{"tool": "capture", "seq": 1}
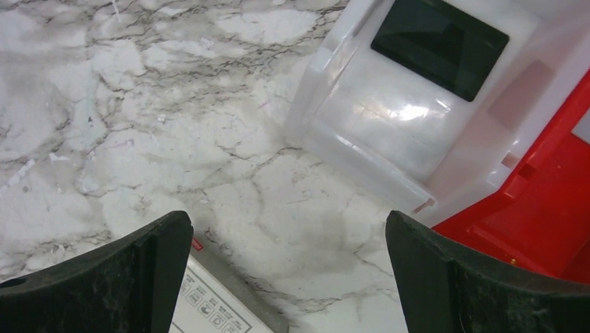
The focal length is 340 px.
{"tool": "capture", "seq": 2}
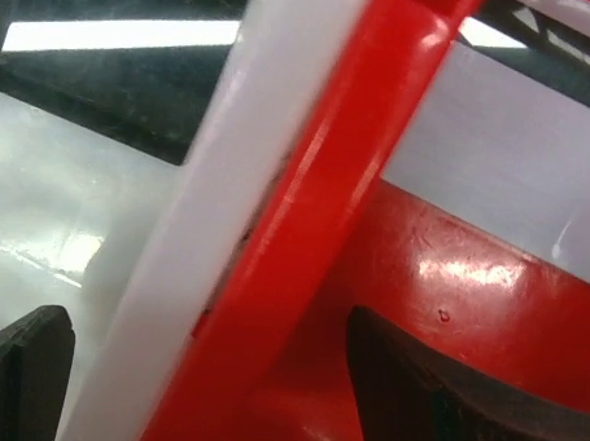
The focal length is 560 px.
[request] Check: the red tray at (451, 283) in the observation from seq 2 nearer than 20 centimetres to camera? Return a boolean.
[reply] true
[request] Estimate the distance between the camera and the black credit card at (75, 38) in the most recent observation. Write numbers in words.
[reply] fourteen centimetres
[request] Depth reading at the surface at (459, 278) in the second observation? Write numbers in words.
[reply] fifteen centimetres
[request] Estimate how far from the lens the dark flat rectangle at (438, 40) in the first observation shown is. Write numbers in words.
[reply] twenty-four centimetres
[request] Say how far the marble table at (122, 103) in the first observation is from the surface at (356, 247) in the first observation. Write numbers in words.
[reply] twenty-two centimetres
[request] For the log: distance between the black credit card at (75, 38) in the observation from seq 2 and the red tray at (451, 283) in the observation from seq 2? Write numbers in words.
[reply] twelve centimetres
